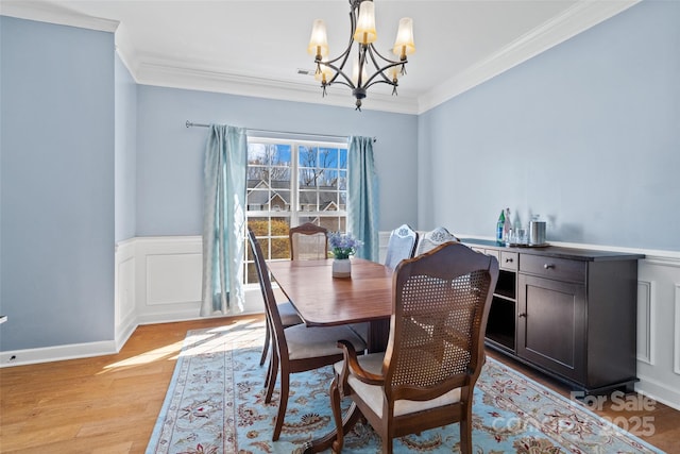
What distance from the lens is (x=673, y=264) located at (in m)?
2.00

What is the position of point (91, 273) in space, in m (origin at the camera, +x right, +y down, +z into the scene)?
(-2.06, 0.39, 2.76)

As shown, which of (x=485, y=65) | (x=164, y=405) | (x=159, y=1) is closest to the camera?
(x=164, y=405)

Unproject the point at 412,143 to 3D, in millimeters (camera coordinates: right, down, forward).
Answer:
(1008, -1162, 4605)

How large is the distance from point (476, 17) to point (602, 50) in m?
0.93

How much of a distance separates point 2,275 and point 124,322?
0.96 metres

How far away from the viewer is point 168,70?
3523mm

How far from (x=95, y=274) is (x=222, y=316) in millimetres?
1357

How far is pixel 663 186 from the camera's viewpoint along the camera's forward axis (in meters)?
2.07

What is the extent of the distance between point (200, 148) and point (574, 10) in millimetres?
3587

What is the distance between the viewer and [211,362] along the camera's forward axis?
2625 mm

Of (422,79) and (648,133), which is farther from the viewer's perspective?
(422,79)

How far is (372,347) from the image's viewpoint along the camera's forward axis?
175 cm

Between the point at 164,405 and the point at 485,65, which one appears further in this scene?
the point at 485,65

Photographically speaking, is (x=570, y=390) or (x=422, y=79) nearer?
(x=570, y=390)

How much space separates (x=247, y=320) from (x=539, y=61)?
12.4 ft

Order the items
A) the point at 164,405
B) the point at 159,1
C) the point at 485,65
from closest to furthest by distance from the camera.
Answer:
the point at 164,405 → the point at 159,1 → the point at 485,65

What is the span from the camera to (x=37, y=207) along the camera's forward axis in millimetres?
2627

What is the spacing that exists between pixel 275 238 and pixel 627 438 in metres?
3.44

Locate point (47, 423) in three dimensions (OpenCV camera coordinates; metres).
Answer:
(-1.65, 1.11, 1.88)

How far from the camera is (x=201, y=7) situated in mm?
2539

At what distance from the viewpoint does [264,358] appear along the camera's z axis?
256cm

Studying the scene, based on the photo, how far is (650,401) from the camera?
208 cm
